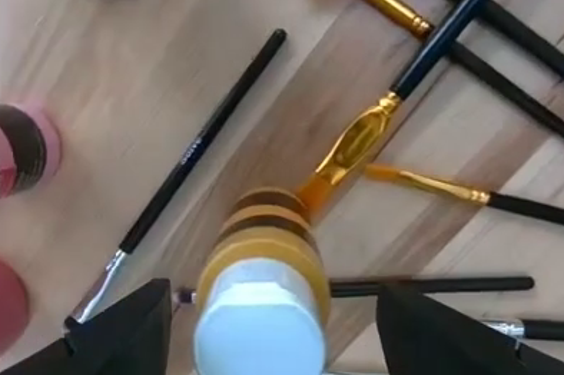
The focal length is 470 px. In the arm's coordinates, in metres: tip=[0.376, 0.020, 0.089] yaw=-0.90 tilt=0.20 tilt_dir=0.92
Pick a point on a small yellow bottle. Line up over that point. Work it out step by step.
Small yellow bottle: pixel (259, 305)
Spot straight below the gripper: (276, 310)
Gap right in the picture ≈ -0.004 m
Gap up in the picture ≈ 0.007 m
Picture right, in the arm's axes = (cos(yaw), sin(yaw)) = (cos(-0.90), sin(-0.90)) = (0.622, -0.783)
Picture up, in the arm's axes = (-sin(yaw), cos(yaw)) = (0.783, 0.622)
Move = gap right × picture right + gap up × picture up = -0.004 × (0.622, -0.783) + 0.007 × (0.783, 0.622) = (0.003, 0.007) m
Target = tip + move = (0.376, 0.020) + (0.003, 0.007) = (0.379, 0.027) m
Distance to move = √(0.003² + 0.007²) = 0.008 m
Already lined up (within 0.02 m)? 0.008 < 0.02, so yes
